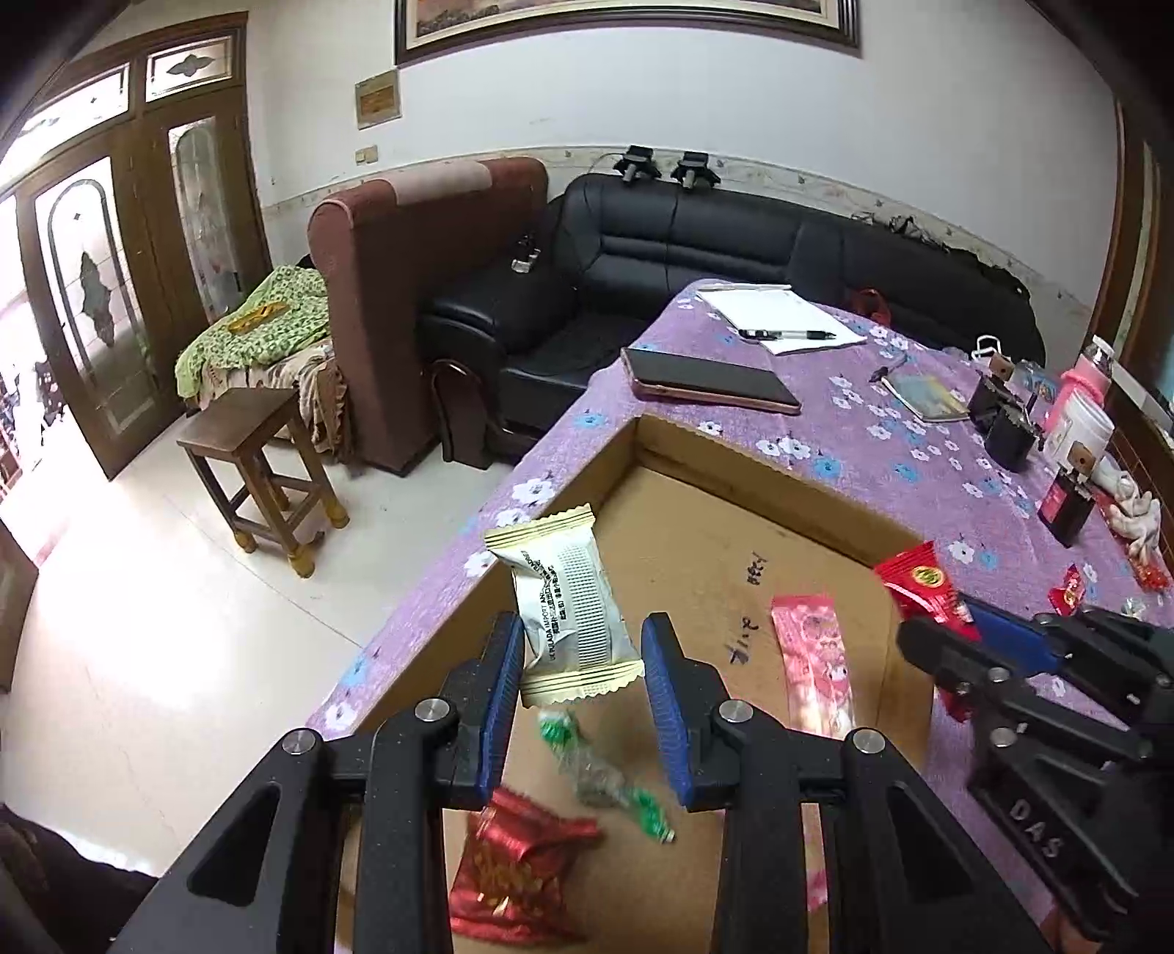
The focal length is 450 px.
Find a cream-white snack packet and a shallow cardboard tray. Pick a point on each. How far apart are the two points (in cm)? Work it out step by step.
Cream-white snack packet: at (585, 654), depth ~ 11.5 cm
Shallow cardboard tray: at (690, 511), depth ~ 26.8 cm
Offset across the image ~ 7.5 cm
Depth offset = 26.8 - 11.5 = 15.3 cm
Straight-line distance = sqrt(offset across the image**2 + depth offset**2) = sqrt(7.5**2 + 15.3**2) = 17.0 cm
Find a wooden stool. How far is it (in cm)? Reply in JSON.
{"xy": [234, 428], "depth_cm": 87.3}
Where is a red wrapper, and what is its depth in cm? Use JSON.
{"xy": [519, 856], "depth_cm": 11.4}
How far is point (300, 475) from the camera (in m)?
1.408
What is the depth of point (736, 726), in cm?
7.3
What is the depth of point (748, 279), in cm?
121.9
